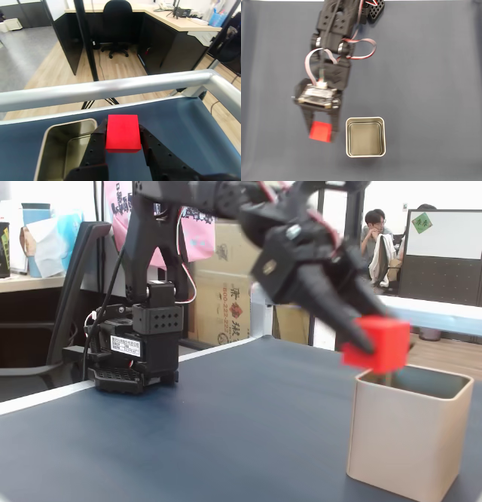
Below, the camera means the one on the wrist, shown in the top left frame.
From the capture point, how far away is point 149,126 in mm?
236

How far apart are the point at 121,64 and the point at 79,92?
1.250 metres

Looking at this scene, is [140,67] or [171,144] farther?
[140,67]

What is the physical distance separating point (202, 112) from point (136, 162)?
219mm

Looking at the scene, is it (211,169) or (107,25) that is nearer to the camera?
(211,169)

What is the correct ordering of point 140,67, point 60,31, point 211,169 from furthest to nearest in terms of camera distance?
1. point 140,67
2. point 60,31
3. point 211,169

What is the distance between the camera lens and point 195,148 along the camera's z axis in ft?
0.686

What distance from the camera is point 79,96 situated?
201 millimetres

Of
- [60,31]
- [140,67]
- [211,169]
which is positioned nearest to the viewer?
[211,169]

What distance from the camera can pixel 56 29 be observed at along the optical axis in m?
0.848

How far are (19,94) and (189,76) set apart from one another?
38.1 centimetres

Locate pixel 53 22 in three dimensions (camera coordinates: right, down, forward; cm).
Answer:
(-57.5, -60.5, 81.5)

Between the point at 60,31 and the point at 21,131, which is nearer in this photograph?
the point at 21,131

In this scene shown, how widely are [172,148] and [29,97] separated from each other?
32.7 centimetres

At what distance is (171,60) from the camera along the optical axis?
0.880 m

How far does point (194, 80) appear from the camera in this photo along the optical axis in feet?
0.733

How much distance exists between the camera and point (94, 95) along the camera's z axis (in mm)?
205

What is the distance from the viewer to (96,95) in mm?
206

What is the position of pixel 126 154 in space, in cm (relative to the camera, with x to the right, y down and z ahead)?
(1.9, 14.2, 20.5)

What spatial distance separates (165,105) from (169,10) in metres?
1.320

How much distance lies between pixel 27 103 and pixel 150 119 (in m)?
0.286

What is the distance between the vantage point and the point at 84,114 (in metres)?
0.256

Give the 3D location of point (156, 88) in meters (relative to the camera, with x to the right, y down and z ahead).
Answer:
(0.092, -0.005, 0.220)
